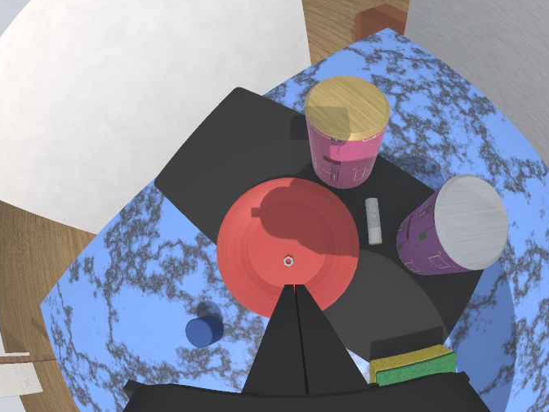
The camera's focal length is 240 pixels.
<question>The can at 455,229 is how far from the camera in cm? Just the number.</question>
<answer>13.2</answer>
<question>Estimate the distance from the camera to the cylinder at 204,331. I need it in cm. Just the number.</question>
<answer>22.4</answer>
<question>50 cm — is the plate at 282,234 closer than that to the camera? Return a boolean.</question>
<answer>true</answer>
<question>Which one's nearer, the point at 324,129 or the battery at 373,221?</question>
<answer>point at 324,129</answer>
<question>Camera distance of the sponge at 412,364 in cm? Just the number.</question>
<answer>16.4</answer>
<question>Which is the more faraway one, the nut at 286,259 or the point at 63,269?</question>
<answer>point at 63,269</answer>
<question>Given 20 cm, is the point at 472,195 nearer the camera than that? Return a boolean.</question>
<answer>true</answer>
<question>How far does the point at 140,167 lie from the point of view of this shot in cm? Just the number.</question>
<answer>65.8</answer>
